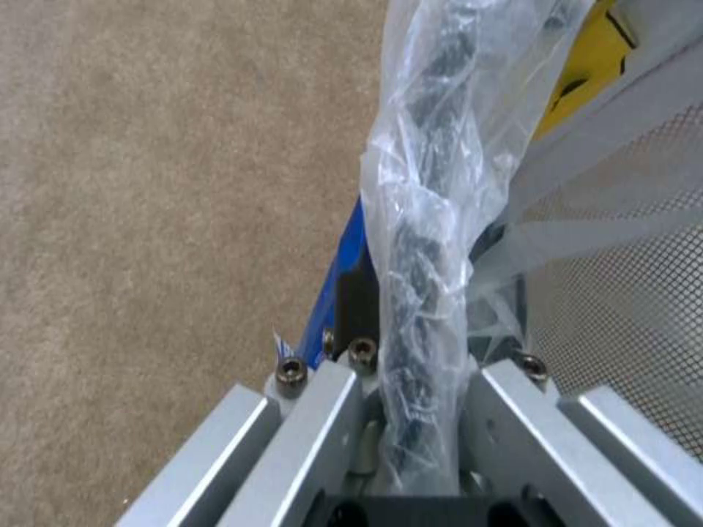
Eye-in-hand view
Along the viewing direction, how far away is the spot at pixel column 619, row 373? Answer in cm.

22 cm.

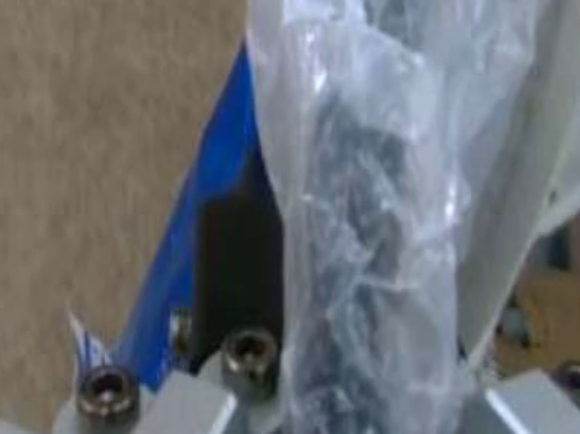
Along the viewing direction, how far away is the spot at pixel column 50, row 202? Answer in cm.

37 cm.

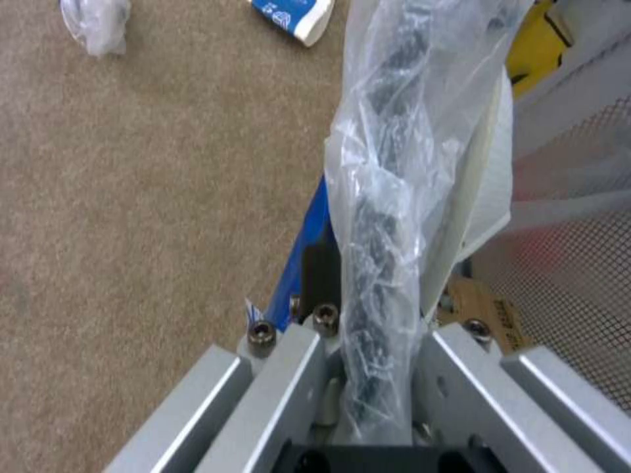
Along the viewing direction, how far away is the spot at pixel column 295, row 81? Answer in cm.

46 cm.

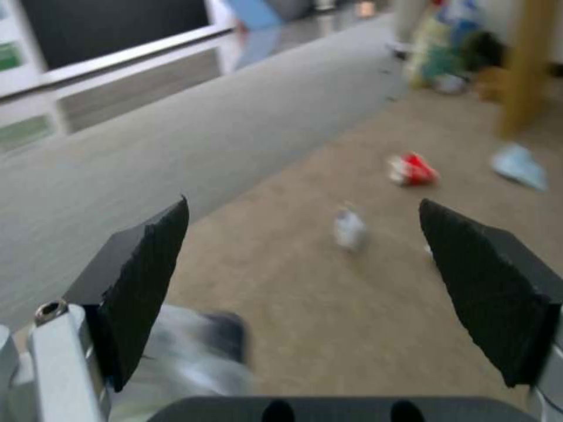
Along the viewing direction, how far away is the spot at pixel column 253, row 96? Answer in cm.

210 cm.

